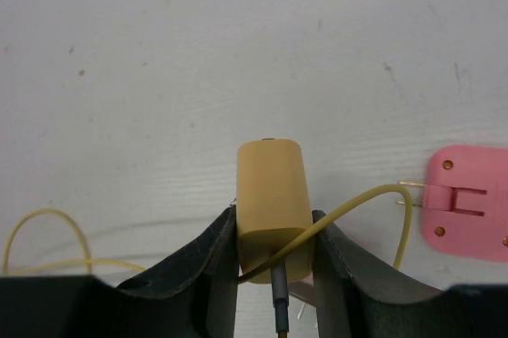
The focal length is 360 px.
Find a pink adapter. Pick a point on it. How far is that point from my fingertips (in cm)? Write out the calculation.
Where the fingertips would meet: pixel (276, 218), depth ~ 14.9 cm
Pink adapter: pixel (479, 196), depth ~ 20.6 cm
Ahead = object depth - fingertip depth = 20.6 - 14.9 = 5.7 cm
Right of the fingertips ~ 11.7 cm
Down from the fingertips ~ -0.6 cm
Straight-line distance = sqrt(ahead**2 + right**2 + down**2) = sqrt(5.7**2 + 11.7**2 + (-0.6)**2) = 13.0 cm
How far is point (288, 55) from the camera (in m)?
0.27
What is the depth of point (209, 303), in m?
0.08
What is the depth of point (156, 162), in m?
0.30
